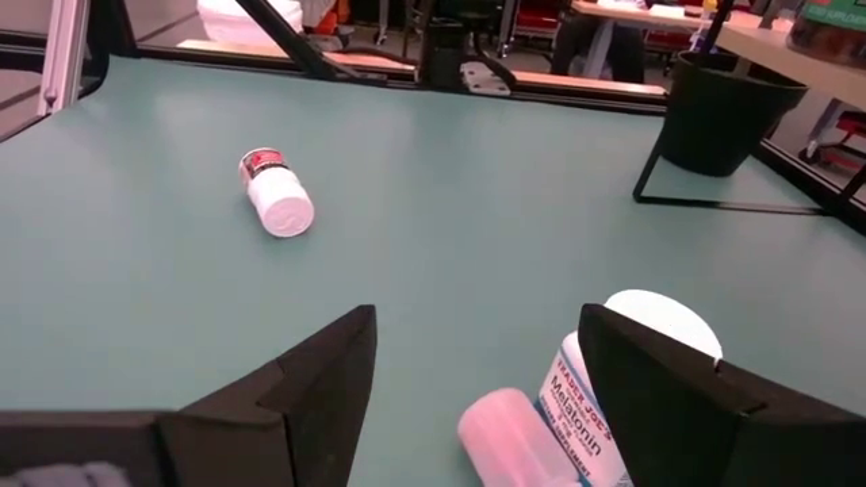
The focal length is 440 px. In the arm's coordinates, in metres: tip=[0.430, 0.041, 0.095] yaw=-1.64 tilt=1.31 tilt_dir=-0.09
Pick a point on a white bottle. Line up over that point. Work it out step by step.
White bottle: pixel (570, 407)
Going straight down, the gripper lands: below the image
Gap right in the image ≈ 0.048 m
Gap up in the image ≈ 0.020 m
Image right, in the arm's axes = (cos(yaw), sin(yaw)) = (cos(-1.64), sin(-1.64)) = (-0.069, -0.998)
Image up, in the arm's axes = (-sin(yaw), cos(yaw)) = (0.998, -0.069)
Move = gap right × image right + gap up × image up = 0.048 × (-0.069, -0.998) + 0.020 × (0.998, -0.069) = (0.017, -0.049) m
New position = tip + move = (0.430, 0.041) + (0.017, -0.049) = (0.447, -0.008) m
Length of the move = √(0.017² + (-0.049)²) = 0.052 m
Lined up to begin with (within 0.02 m)? 0.052 ≥ 0.02, so no
